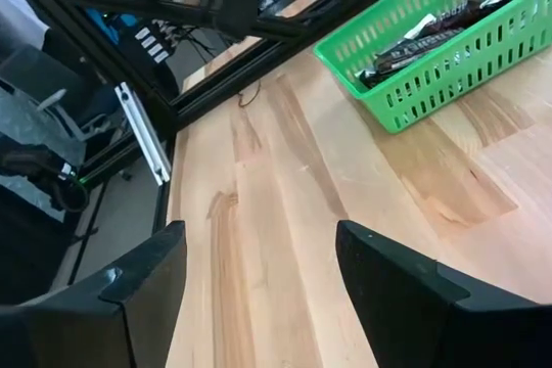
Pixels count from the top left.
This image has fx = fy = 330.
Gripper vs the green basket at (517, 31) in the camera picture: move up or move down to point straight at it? up
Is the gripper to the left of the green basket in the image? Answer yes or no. yes
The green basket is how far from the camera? 21.5 centimeters
